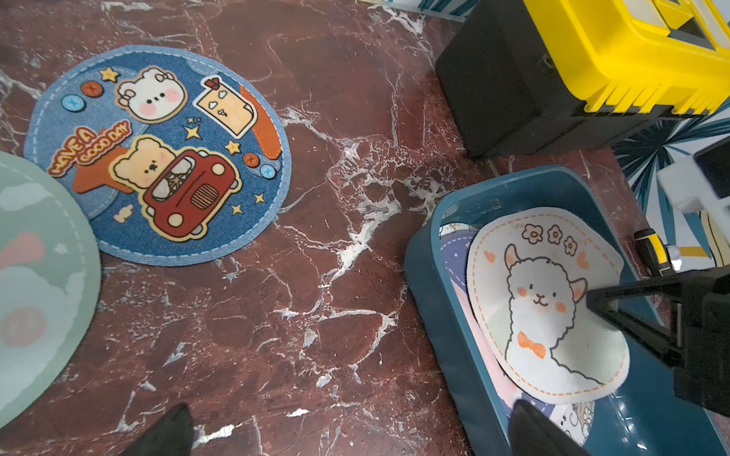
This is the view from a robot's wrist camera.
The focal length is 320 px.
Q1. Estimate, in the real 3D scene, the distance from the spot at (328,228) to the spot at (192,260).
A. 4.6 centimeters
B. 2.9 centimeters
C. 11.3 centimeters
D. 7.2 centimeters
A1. C

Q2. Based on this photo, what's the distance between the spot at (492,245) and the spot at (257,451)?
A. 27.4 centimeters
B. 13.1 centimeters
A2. A

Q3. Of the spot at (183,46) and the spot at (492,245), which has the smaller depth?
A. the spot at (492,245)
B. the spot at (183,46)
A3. B

